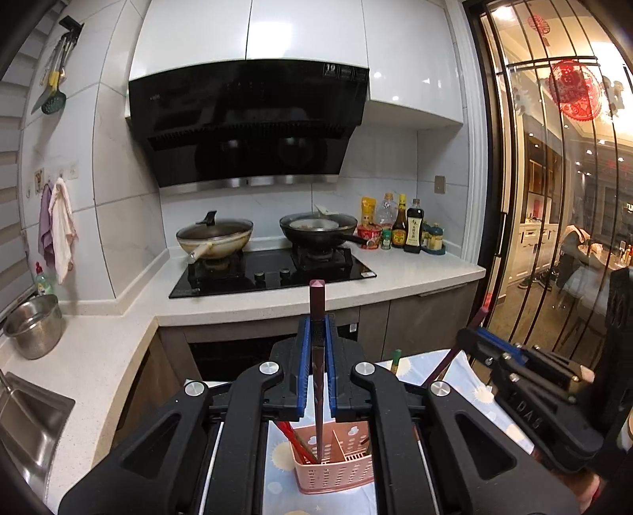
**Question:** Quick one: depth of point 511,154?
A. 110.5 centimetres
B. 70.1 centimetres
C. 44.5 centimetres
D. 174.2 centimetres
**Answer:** B

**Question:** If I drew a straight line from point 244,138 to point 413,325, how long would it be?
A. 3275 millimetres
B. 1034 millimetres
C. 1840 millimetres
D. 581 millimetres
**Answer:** B

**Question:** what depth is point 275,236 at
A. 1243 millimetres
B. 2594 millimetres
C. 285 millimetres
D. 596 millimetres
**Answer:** A

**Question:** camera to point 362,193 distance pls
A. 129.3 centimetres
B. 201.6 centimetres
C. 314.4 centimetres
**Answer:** A

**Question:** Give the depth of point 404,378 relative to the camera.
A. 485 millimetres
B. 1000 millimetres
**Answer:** A

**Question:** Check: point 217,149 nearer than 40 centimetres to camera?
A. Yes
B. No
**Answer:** B

